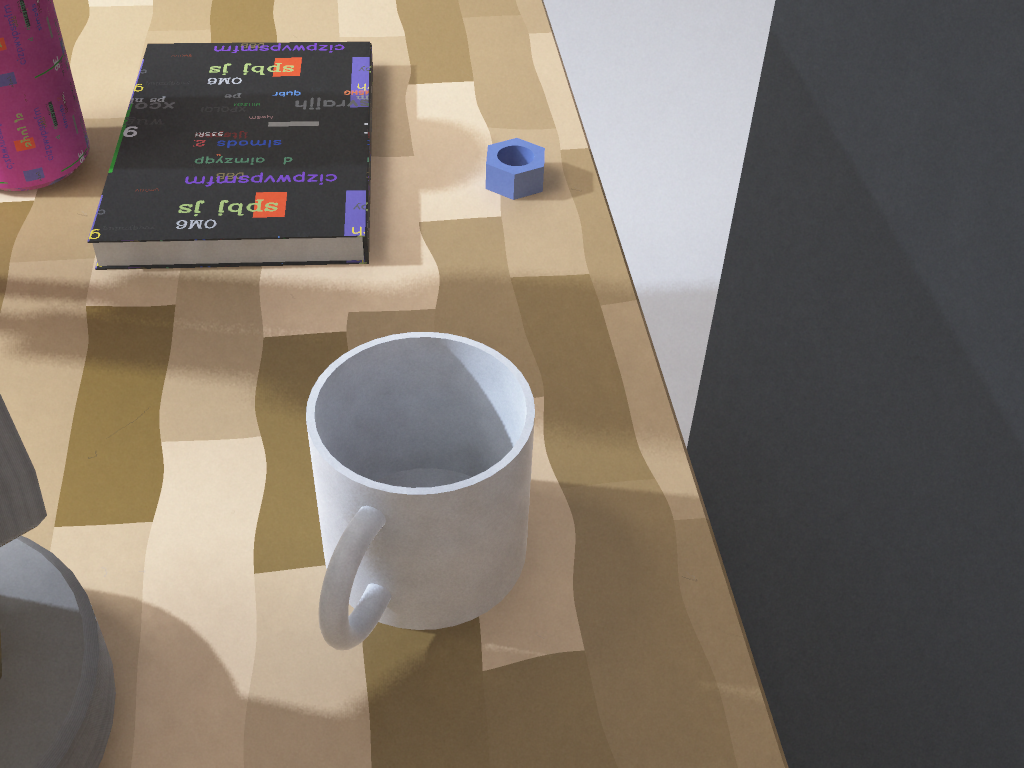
- I want to know how far the mug @ x=419, y=440 is from the camera. Use millimeters.
- 485 millimeters
- For this photo, is the point at x=424, y=425 or the nut @ x=515, y=168 closer to the camera?
- The point at x=424, y=425
- how much farther is the book @ x=241, y=158 compared to the point at x=250, y=667
Use millimeters.
- 206 millimeters
- which of the point at x=453, y=417 and the point at x=819, y=199 does the camera see from farther away
- The point at x=819, y=199
- is the point at x=16, y=707 nearer to camera compared to the point at x=4, y=121
Yes or no?
- Yes
- Checking: how far is the book @ x=241, y=158 from the nut @ x=515, y=168? Use millimeters.
- 150 millimeters
